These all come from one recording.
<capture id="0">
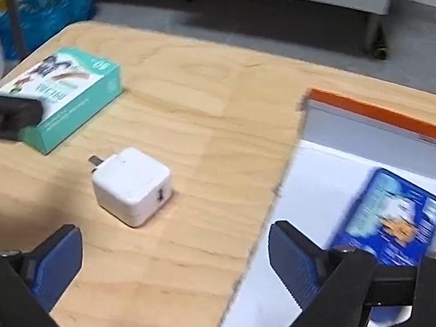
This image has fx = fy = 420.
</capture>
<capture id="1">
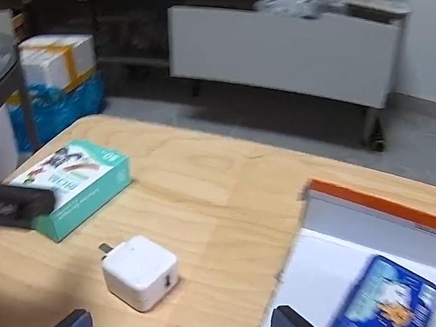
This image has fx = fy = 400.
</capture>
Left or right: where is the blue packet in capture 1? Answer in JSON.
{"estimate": "right"}

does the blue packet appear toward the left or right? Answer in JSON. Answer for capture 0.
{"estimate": "right"}

